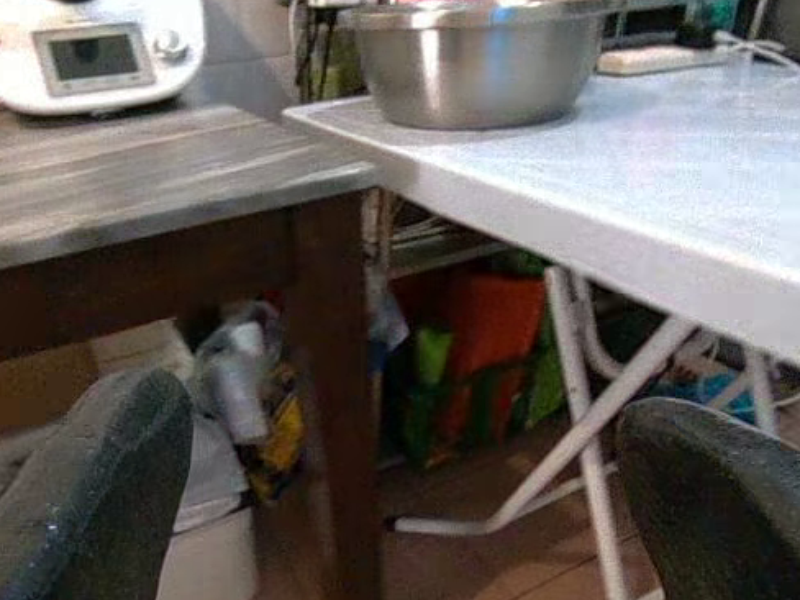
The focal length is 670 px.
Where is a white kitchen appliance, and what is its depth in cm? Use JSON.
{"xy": [66, 36], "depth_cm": 77.1}
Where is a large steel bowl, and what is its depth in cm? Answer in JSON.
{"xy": [474, 58], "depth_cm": 59.6}
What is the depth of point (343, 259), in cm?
58.2
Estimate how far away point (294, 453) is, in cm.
108.2
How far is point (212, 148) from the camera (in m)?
0.622
